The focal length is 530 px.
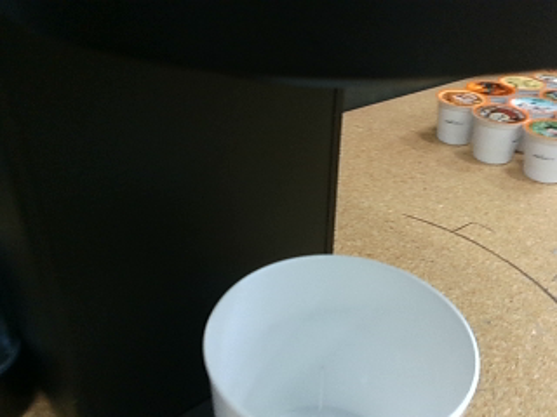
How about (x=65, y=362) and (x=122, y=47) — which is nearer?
(x=122, y=47)

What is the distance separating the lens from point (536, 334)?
305mm

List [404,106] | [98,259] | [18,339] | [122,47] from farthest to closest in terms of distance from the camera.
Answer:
[404,106]
[18,339]
[98,259]
[122,47]

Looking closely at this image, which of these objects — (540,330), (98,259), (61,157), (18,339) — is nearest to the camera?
(61,157)

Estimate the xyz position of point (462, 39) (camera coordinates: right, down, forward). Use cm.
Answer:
(2.0, -1.9, 6.0)

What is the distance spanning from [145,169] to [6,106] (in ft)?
0.137

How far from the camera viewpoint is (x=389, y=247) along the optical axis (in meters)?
0.377

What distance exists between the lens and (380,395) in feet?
0.574

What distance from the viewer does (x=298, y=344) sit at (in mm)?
183

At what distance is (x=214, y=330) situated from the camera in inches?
5.77

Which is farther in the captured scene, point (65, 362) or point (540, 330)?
point (540, 330)

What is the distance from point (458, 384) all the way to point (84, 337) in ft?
0.375

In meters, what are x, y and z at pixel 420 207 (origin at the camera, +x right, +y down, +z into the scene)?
(0.106, 0.000, 0.426)

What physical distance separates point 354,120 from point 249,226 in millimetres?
412

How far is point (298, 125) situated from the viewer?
0.622ft

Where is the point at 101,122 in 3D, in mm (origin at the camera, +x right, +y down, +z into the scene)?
(-50, -23, 144)

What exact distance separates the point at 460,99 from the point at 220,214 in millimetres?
406

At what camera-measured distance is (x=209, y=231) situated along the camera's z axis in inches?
7.28

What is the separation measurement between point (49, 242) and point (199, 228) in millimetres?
48

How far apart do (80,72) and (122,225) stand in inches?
1.89

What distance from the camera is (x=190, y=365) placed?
20.8 centimetres

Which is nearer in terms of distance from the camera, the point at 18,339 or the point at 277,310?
the point at 277,310

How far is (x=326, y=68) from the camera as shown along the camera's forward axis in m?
0.061
